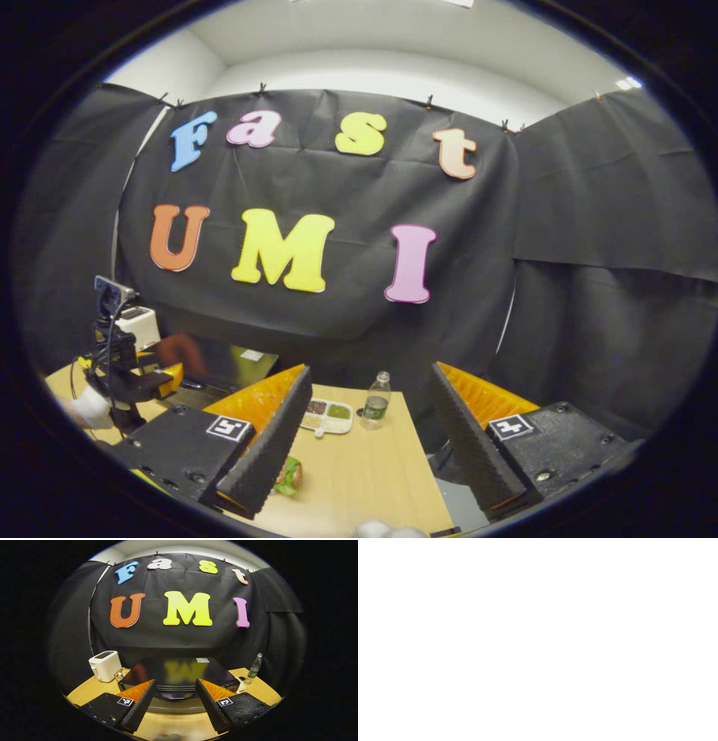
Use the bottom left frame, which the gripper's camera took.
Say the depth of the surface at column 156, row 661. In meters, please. 0.306 meters from the camera.
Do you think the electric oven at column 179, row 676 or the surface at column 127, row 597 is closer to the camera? The closer one is the electric oven at column 179, row 676.
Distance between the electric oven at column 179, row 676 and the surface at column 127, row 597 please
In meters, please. 0.643 meters or so.
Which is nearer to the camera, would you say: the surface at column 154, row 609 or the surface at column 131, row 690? The surface at column 131, row 690 is nearer the lens.
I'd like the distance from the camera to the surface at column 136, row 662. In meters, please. It's 0.548 meters away.
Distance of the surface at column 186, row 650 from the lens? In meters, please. 0.540 meters.
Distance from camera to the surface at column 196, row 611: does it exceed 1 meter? No
